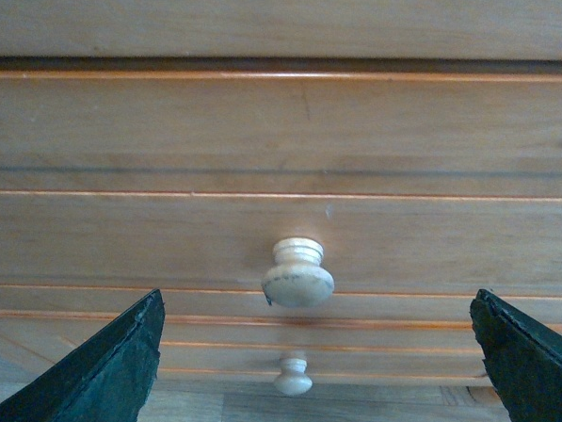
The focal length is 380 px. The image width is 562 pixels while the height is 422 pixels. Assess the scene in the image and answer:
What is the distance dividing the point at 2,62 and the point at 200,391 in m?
0.397

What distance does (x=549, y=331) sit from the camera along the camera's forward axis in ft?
0.263

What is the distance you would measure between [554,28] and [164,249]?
0.118m

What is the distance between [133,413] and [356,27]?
3.68 inches

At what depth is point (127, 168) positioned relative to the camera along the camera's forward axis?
97mm

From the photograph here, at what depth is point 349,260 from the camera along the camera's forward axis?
0.131 meters

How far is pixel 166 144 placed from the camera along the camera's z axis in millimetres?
90

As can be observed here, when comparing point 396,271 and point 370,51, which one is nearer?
point 370,51

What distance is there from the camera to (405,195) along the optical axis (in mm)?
102

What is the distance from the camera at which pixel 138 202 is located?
10.9cm

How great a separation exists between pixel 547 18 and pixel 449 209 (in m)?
0.053

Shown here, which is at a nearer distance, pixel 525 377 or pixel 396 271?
pixel 525 377

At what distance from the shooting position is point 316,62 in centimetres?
7.6

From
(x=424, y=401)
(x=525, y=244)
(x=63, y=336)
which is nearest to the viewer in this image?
(x=525, y=244)

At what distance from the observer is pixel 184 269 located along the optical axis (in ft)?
0.465

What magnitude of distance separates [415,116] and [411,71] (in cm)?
1.0

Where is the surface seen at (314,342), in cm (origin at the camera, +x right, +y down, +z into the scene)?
(1.9, 7.5, 21.2)

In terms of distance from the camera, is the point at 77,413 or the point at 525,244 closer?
the point at 77,413

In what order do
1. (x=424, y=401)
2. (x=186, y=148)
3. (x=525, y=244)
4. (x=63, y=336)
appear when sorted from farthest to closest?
(x=424, y=401), (x=63, y=336), (x=525, y=244), (x=186, y=148)

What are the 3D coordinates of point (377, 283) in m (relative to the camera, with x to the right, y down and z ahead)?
(0.037, 0.028, 0.144)

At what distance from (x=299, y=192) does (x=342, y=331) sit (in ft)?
0.384

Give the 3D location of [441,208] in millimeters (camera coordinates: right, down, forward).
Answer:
(45, -1, 105)

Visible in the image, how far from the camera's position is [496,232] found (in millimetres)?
113
